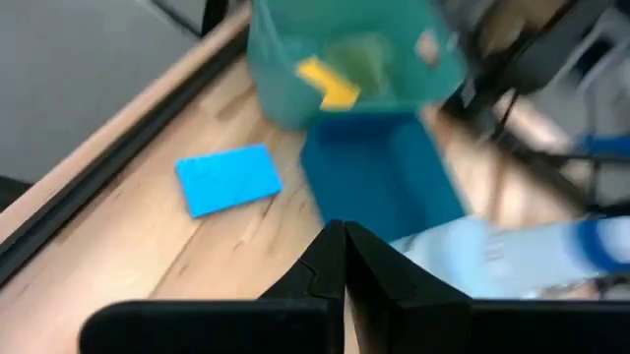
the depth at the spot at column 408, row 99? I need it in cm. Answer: The depth is 50.6 centimeters.
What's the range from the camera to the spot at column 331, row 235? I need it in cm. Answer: 9.0 centimeters.
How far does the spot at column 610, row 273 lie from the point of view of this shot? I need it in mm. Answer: The camera is 193 millimeters from the spot at column 610, row 273.
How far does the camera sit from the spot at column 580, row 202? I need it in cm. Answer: About 64.0 centimeters.
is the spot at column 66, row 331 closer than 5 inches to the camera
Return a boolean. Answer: False
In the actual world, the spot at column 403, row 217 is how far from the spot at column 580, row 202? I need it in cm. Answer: Roughly 45.8 centimeters.
